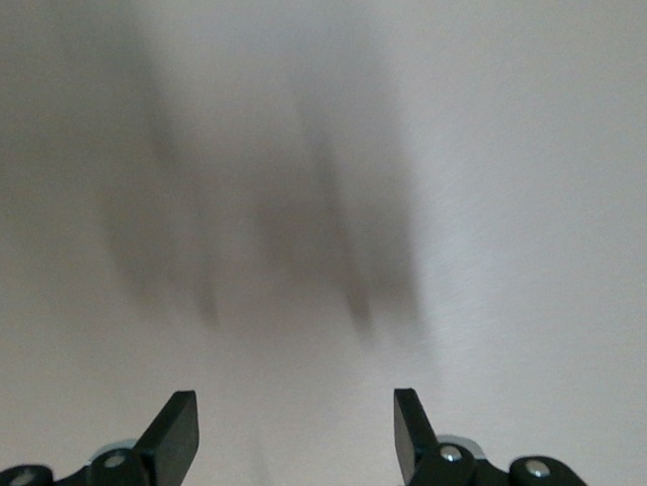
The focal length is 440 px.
Between the spot at pixel (349, 110) and the spot at pixel (108, 475), the one lying at greater depth is the spot at pixel (349, 110).
The spot at pixel (212, 15) lies at roughly 20.9 centimetres from the camera.
The distance between the lens and the spot at pixel (173, 335) is 22.3 centimetres.
The z-distance from the camera to the spot at pixel (425, 23) is 20.1 centimetres.
Seen from the camera, the spot at pixel (9, 413) lies at a depth of 23.5 centimetres.
The spot at pixel (454, 170) appears at a camera distance of 20.7 centimetres.
The spot at pixel (173, 335) lies at a distance from the spot at pixel (425, 23) of about 19.4 centimetres.
